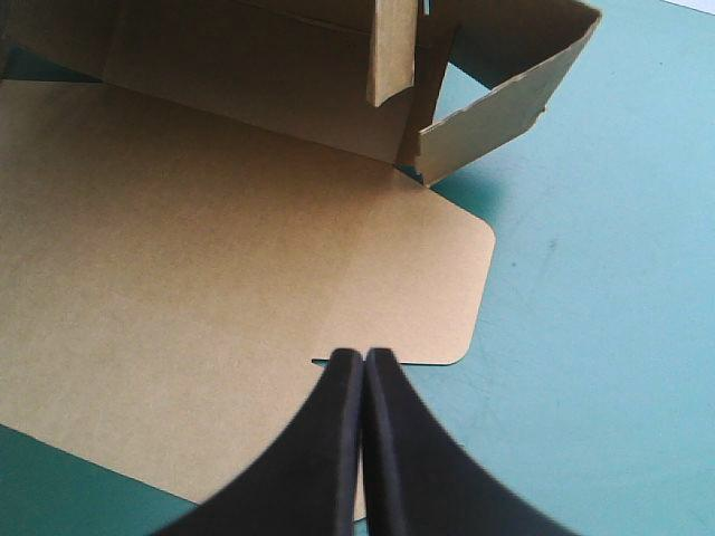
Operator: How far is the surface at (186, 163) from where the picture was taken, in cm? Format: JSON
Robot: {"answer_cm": 45.8}
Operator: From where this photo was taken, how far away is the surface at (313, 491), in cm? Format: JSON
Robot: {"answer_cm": 6.8}
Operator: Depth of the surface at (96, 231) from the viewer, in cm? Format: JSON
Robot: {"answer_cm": 42.0}
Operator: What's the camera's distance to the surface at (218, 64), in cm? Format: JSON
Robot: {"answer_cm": 50.7}
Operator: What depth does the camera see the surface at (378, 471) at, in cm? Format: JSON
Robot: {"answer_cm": 8.1}
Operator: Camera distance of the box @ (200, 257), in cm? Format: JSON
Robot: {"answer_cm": 41.1}
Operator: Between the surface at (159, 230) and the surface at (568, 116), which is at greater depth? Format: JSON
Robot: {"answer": "surface at (568, 116)"}
